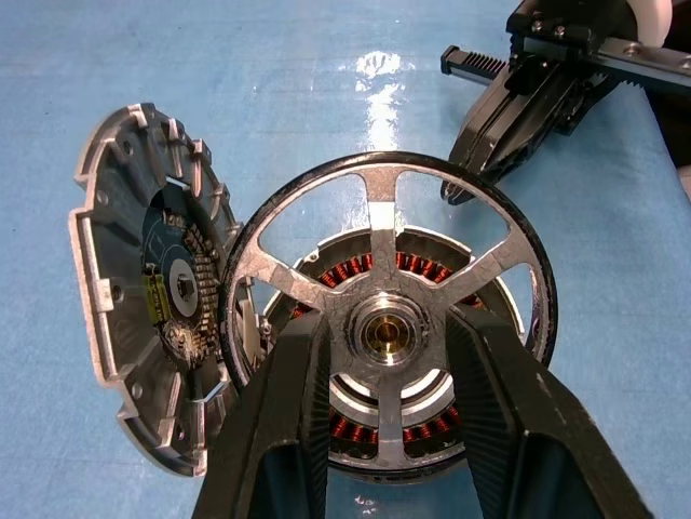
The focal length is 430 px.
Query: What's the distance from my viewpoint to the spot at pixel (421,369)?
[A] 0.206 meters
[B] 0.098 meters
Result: B
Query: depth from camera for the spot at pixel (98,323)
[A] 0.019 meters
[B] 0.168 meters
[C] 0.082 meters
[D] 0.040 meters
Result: C
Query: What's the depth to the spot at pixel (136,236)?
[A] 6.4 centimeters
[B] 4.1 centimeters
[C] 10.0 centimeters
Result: C
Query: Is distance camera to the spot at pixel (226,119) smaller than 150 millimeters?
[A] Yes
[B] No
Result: B
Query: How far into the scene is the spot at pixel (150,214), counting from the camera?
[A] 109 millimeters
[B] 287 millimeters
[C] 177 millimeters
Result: A
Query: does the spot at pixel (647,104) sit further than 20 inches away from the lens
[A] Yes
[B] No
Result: B
